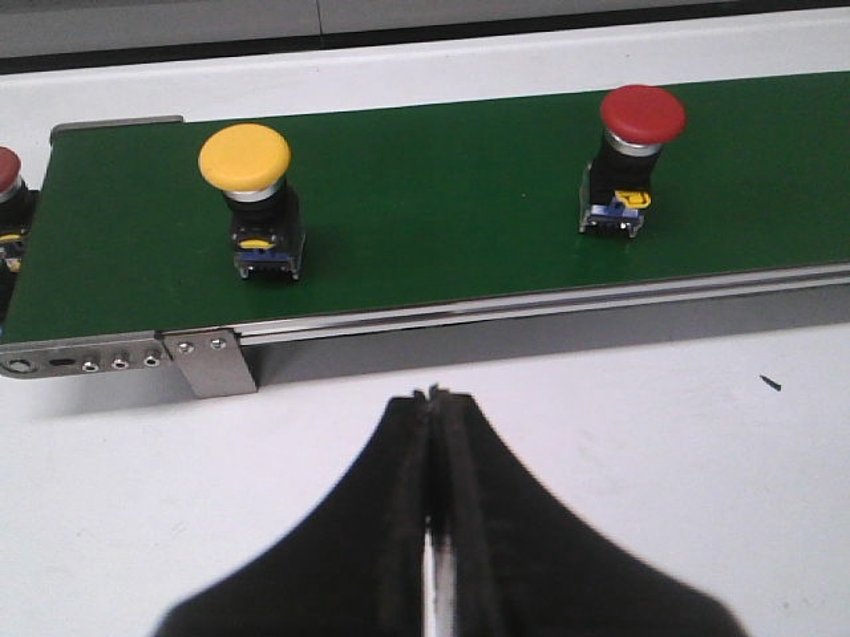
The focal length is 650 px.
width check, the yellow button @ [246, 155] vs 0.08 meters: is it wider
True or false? false
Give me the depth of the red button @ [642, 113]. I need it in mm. 312 millimeters
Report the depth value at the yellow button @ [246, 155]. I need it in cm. 28.7 centimeters
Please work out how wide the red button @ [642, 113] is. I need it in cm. 3.8 centimeters
